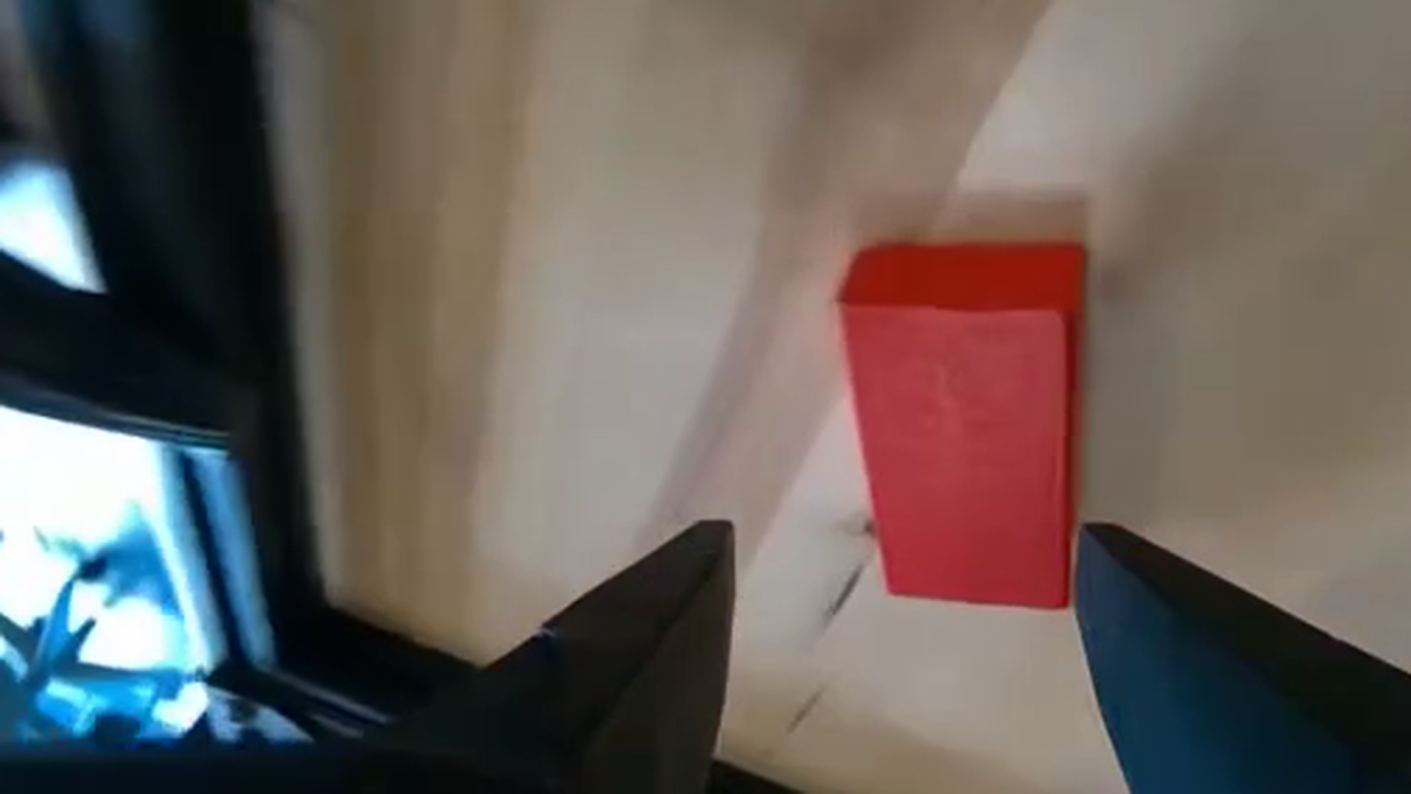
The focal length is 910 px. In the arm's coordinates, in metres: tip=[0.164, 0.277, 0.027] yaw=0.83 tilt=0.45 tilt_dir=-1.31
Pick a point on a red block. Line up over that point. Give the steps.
Red block: at (970, 423)
Where the gripper would land: (953, 441)
Offset right in the image ≈ 0.002 m
Offset up in the image ≈ 0.003 m
Image right, in the arm's axes = (cos(yaw), sin(yaw)) = (cos(0.83), sin(0.83)) = (0.675, 0.738)
Image up, in the arm's axes = (-sin(yaw), cos(yaw)) = (-0.738, 0.675)
Move = offset right × image right + offset up × image up = 0.002 × (0.675, 0.738) + 0.003 × (-0.738, 0.675) = (-0.001, 0.004) m
Target = tip + move = (0.164, 0.277) + (-0.001, 0.004) = (0.163, 0.281) m
Distance to move = √((-0.001)² + 0.004²) = 0.004 m
Lined up already (within 0.02 m)? 0.004 < 0.02, so yes
